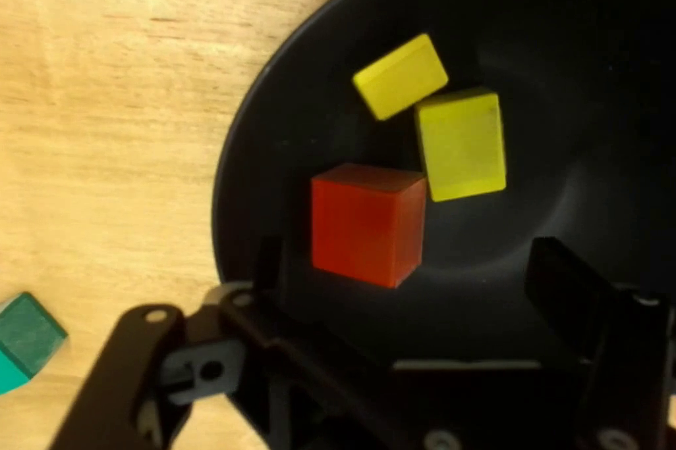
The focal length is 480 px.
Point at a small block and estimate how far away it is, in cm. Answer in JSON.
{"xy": [402, 75], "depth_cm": 16.1}
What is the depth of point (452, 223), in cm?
20.9
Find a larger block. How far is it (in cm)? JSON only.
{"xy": [462, 149], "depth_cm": 16.8}
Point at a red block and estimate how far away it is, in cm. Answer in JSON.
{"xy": [357, 227], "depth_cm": 16.8}
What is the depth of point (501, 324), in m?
0.21
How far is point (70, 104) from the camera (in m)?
0.20
